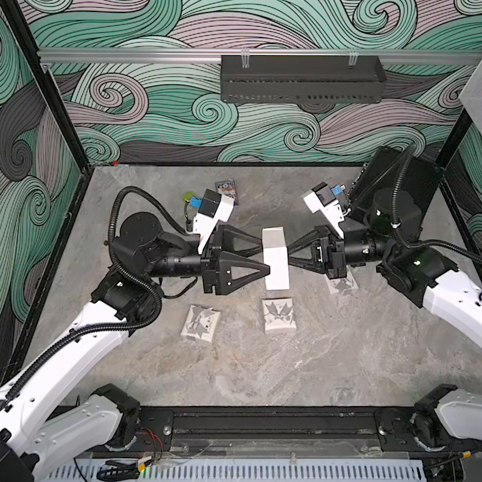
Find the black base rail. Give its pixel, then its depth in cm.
(176, 431), 75.9 cm
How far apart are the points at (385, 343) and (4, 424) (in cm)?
75.2
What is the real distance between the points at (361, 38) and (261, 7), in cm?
27.0
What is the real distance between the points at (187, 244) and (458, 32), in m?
0.869
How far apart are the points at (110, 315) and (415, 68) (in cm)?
96.8
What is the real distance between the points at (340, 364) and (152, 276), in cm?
51.9
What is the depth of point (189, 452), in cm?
72.8
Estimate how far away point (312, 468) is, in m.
0.712
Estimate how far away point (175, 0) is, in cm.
88.5
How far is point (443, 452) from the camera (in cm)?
72.9
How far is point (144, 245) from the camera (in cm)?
51.0
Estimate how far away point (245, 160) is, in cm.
127.5
